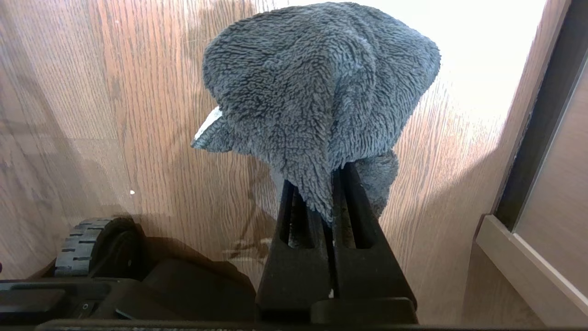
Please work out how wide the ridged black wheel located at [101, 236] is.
Around 8.0 cm across.
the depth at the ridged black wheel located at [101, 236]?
Its depth is about 46.0 cm.
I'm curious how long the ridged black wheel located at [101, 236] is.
I'd guess 12.1 cm.
